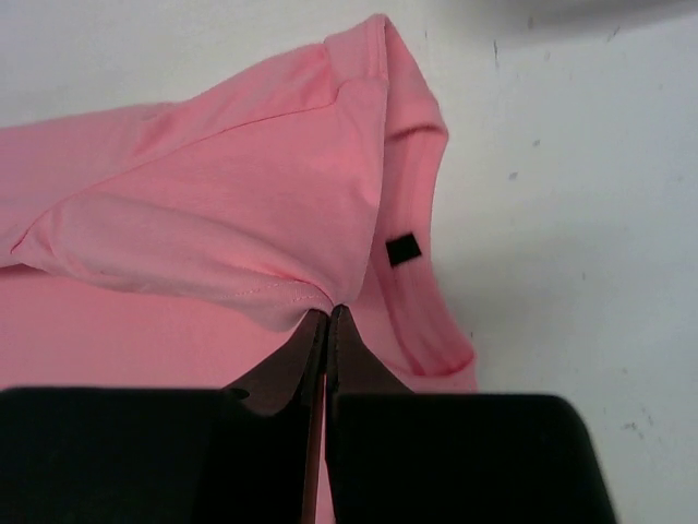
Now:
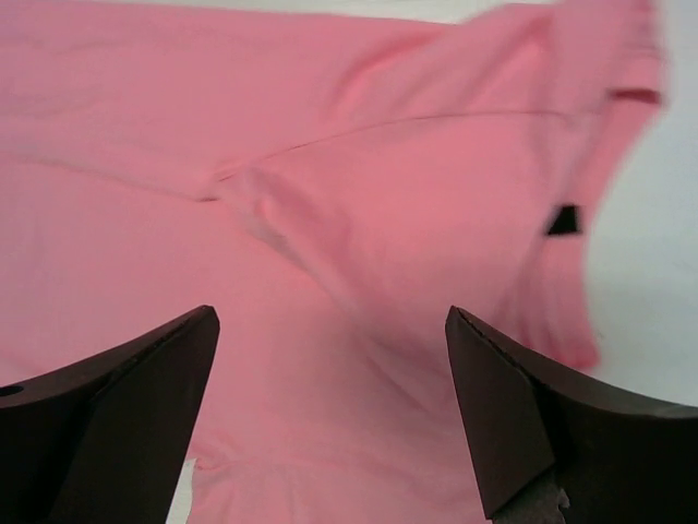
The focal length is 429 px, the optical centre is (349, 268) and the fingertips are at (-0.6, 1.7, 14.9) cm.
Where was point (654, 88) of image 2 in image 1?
[437, 123]
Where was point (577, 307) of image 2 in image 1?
[443, 314]
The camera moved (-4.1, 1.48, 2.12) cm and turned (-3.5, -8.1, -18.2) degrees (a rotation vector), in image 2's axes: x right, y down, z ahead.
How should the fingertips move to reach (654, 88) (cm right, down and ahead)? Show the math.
In image 1: (437, 123)
Lens distortion: small
With the camera's turn undone = (437, 123) rotated by (3.5, 8.1, 18.2) degrees = (553, 133)
Disparity in x = 553 − 654 = -101 px
Pixels from centre = 553 − 349 = 204 px
Depth = (focal length × move right − pixels from centre × move ahead) / disparity = (429 × (-4.1) − 204 × 2.12) / (-101) = (-1758.9 − 432.48) / (-101) = -2191.38 / (-101) = 21.7 cm
Right of the camera ≈ 15.7 cm
Down from the camera ≈ -9.2 cm
From the fingertips = (right, down, depth) − fingertips = (15.7, -9.2, 21.7) − (-0.6, 1.7, 14.9) = (16.3, -10.9, 6.8) cm
Between the fingers? no
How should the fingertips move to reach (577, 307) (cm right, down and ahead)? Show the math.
In image 1: (443, 314)
Lens distortion: small
With the camera's turn undone = (443, 314) rotated by (3.5, 8.1, 18.2) degrees = (491, 327)
Disparity in x = 491 − 577 = -86 px
Pixels from centre = 491 − 349 = 142 px
Depth = (focal length × move right − pixels from centre × move ahead) / disparity = (429 × (-4.1) − 142 × 2.12) / (-86) = (-1758.9 − 301.04) / (-86) = -2059.94 / (-86) = 24.0 cm
Right of the camera = (x − centre x) × depth / focal length = (577 − 349) × 24.0 / 429 = 12.8 cm
Down from the camera = (y − centre y) × depth / focal length = (307 − 268) × 24.0 / 429 = 2.2 cm
From the fingertips = (right, down, depth) − fingertips = (12.8, 2.2, 24.0) − (-0.6, 1.7, 14.9) = (13.4, 0.5, 9.1) cm
Between the fingers? no
